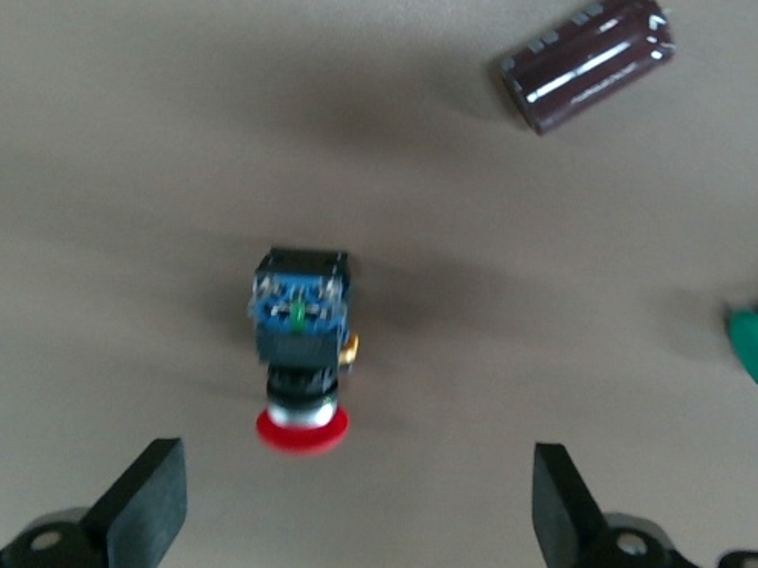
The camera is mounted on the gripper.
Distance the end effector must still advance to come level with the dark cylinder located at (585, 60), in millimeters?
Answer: 42 millimeters
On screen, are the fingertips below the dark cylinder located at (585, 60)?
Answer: yes
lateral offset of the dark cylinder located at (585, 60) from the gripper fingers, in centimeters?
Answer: 7.1 centimeters to the right
